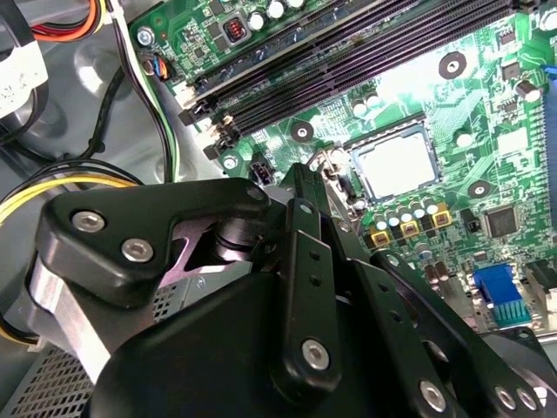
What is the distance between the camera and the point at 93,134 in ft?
0.648

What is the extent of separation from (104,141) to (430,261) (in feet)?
0.730

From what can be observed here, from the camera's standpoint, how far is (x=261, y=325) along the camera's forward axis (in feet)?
0.237

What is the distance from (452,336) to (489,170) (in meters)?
0.130

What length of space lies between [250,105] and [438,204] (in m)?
0.122

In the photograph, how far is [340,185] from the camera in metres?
0.197

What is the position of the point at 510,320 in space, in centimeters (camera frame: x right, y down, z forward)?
(14.8, 7.3, 21.6)

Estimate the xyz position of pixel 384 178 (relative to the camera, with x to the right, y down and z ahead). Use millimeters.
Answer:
(58, -16, 187)

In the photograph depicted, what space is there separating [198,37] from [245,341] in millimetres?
139

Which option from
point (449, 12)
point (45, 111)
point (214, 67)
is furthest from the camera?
point (45, 111)

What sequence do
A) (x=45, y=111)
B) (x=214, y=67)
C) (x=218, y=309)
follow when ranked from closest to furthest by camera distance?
(x=218, y=309)
(x=214, y=67)
(x=45, y=111)

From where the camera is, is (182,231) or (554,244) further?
(554,244)

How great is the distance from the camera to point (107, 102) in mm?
186

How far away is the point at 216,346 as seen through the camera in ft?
0.210

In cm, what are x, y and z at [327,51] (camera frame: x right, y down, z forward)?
(2.3, -7.0, 15.5)

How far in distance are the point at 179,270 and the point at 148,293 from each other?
1.02 inches

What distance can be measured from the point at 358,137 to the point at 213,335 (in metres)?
0.142

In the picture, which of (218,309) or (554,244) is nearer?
(218,309)

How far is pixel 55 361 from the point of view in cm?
15.4

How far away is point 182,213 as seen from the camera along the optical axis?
0.088 m

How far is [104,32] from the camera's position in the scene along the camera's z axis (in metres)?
0.167

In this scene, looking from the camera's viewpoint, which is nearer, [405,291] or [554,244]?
[405,291]

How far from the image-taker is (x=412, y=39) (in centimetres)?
14.7
